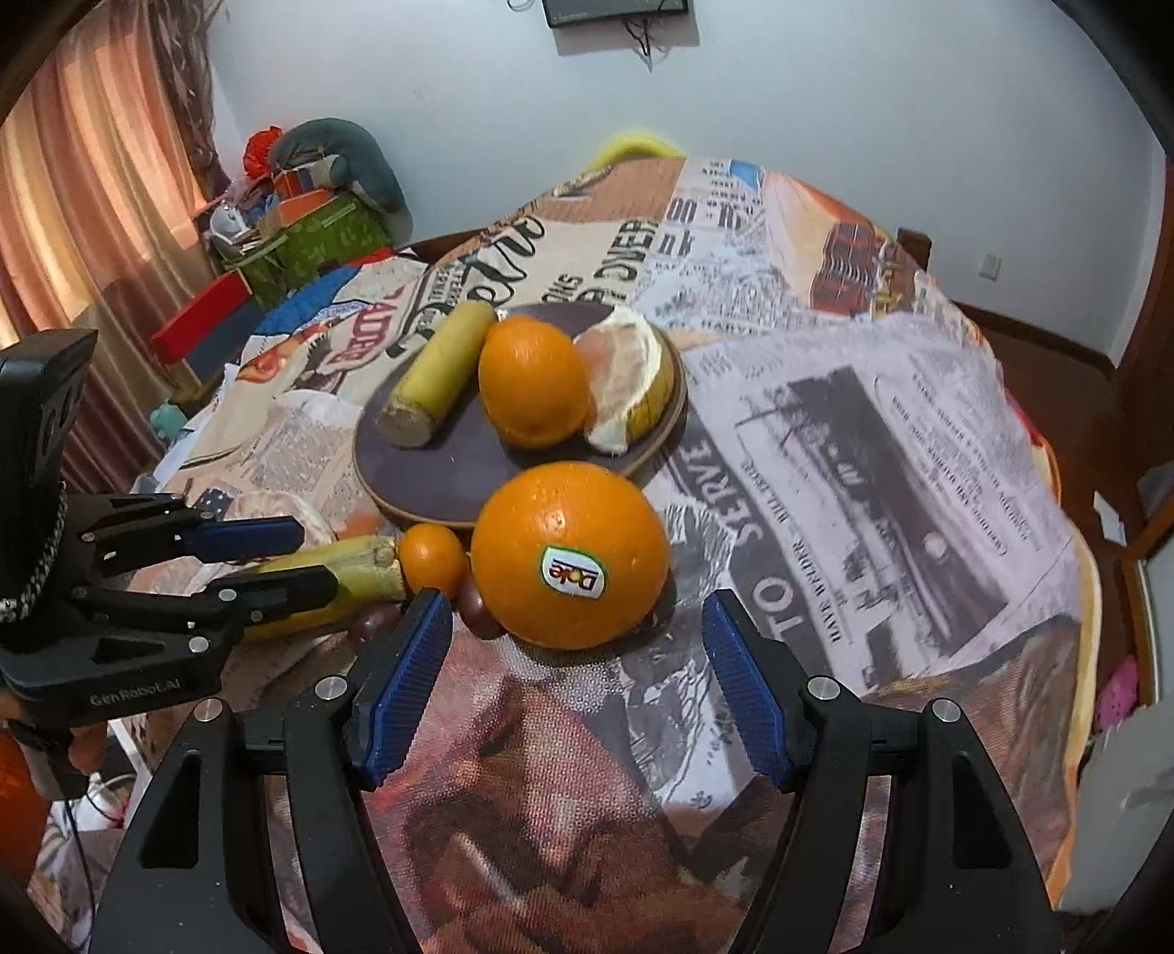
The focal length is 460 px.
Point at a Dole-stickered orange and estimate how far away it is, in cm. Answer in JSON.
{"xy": [569, 556], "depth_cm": 12.7}
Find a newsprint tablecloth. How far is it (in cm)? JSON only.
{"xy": [881, 456], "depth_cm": 20.1}
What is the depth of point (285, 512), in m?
0.213
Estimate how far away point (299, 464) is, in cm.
26.4
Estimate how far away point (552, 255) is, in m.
0.425
